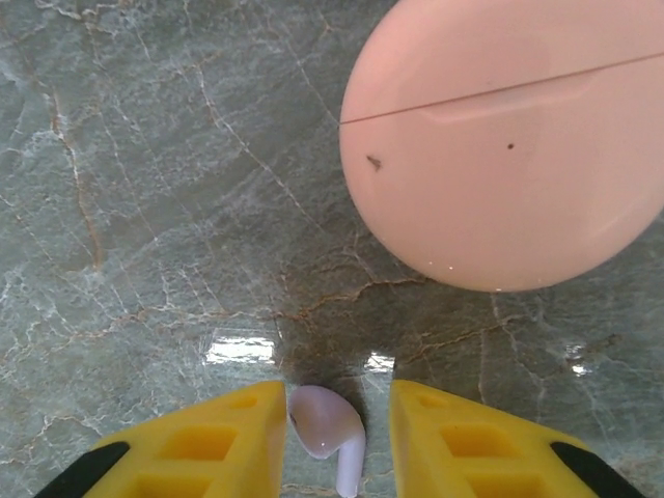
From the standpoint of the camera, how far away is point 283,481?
0.366ft

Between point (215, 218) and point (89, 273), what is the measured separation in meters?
0.041

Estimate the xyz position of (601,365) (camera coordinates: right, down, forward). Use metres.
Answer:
(0.054, 0.025, 0.082)

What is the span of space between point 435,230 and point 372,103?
0.021m

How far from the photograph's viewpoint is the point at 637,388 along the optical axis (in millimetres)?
82

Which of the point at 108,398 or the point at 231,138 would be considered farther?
the point at 108,398

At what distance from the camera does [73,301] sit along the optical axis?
0.108 metres

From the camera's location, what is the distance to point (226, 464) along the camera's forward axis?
5.8 cm

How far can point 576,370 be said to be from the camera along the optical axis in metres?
0.084

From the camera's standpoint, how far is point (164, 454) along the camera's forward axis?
2.47 inches

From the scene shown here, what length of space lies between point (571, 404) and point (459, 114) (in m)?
0.070

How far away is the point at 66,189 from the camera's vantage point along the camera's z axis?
3.83 inches

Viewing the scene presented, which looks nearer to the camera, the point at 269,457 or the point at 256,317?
the point at 269,457

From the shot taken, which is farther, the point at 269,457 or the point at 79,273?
the point at 79,273

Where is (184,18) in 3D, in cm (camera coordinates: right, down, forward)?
(-3.0, -4.5, 7.9)

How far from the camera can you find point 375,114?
58 mm

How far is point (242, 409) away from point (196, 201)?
45 millimetres
